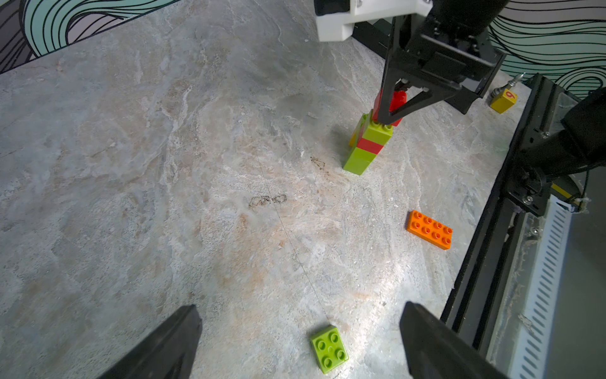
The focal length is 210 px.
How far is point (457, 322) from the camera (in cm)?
27.9
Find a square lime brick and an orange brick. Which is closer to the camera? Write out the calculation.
Square lime brick: at (331, 354), depth ≈ 24.3 cm
Orange brick: at (424, 226), depth ≈ 31.8 cm
Depths: 24.3 < 31.8
Closer to the camera: square lime brick
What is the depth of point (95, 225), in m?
0.268
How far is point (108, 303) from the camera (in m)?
0.239
